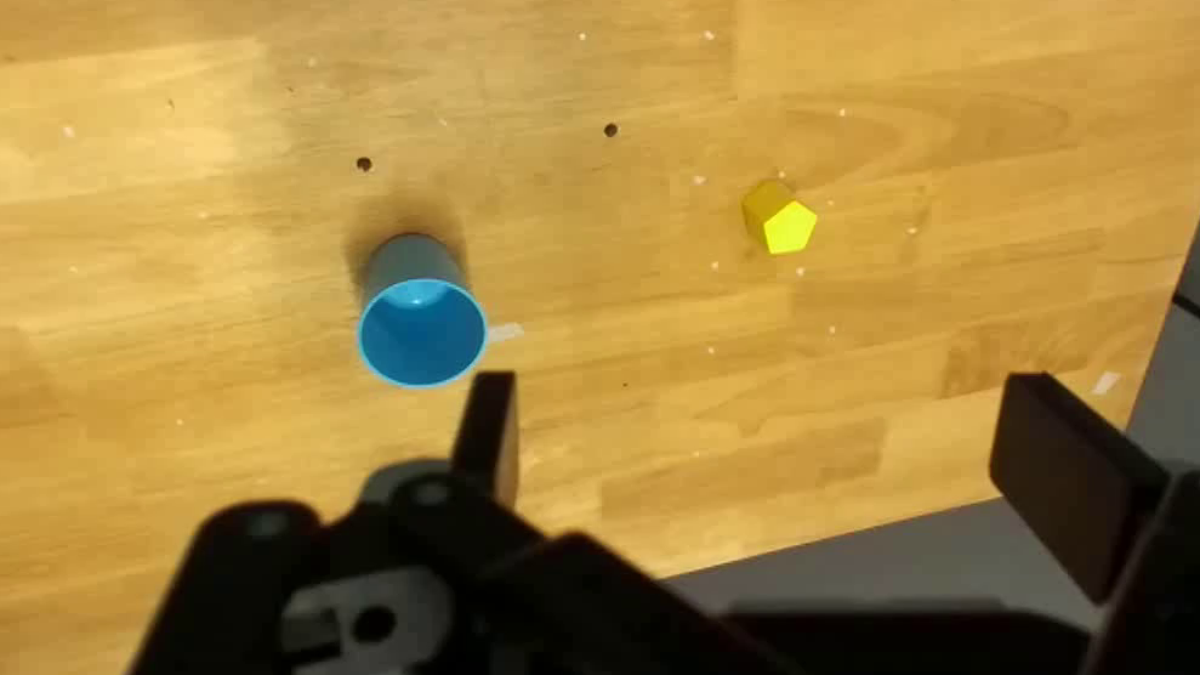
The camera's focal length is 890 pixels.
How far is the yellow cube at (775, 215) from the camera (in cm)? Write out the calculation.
Actual span ≈ 5.5 cm
Opposite edges: (751, 191), (805, 245)
Span in pixels = √((805 − 751)² + (245 − 191)²) = 76 px
Distance from the camera = focal length × actual span ÷ span in pixels = 890 × 5.5 ÷ 76 = 64.4 cm
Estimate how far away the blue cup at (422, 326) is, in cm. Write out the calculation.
Actual span ≈ 10.1 cm
Opposite edges: (422, 236), (422, 387)
Span in pixels = 387 − 236 = 151 px
Distance from the camera = focal length × actual span ÷ span in pixels = 890 × 10.1 ÷ 151 = 59.5 cm
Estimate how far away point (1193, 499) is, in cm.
11.7
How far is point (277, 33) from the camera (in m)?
0.510
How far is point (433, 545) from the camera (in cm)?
10.4
